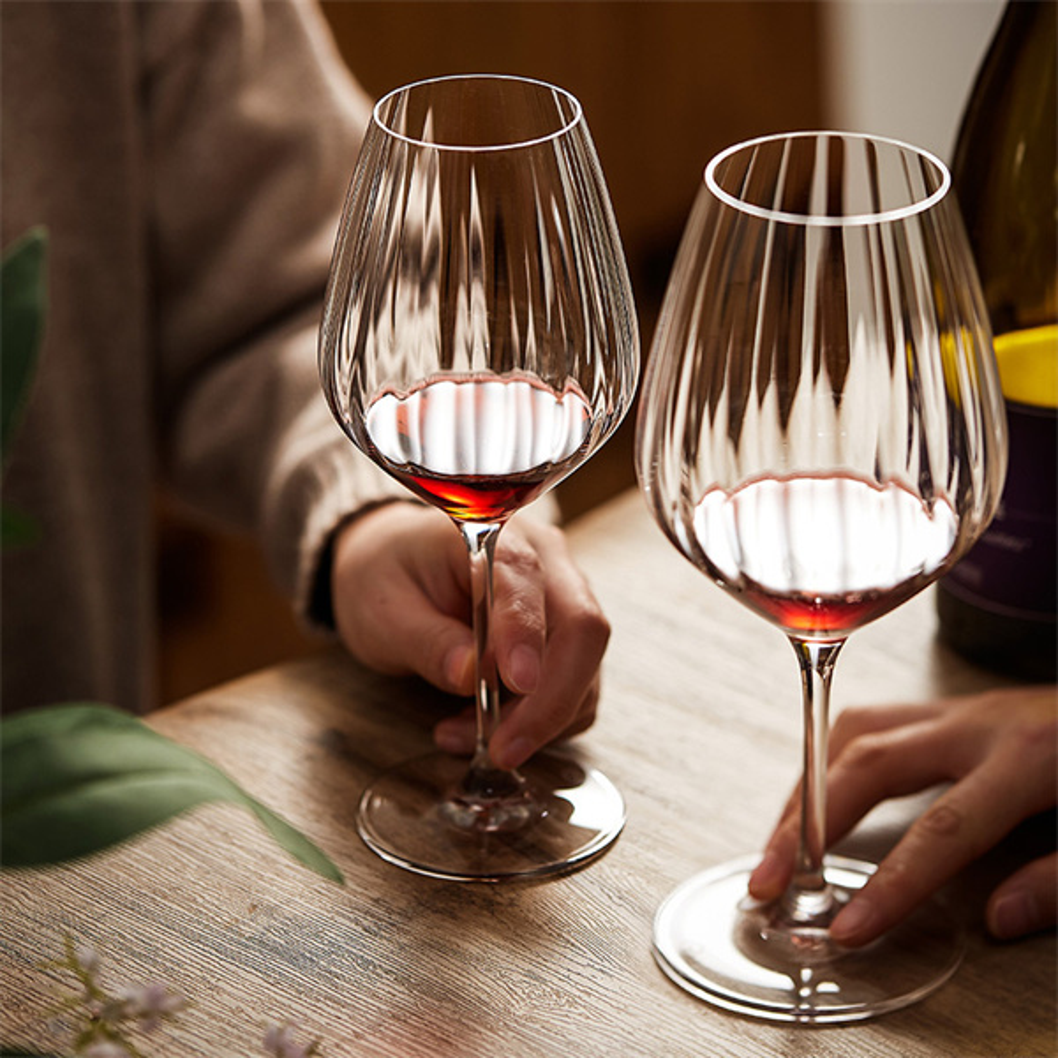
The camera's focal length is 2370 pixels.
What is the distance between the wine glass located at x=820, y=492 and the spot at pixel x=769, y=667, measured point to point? 21.8 centimetres
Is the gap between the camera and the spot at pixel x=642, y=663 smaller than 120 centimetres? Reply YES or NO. YES
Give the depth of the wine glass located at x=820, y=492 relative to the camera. 64.0 centimetres
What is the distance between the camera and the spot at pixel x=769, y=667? 85.0 centimetres
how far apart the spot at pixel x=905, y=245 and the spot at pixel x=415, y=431 16.7 centimetres
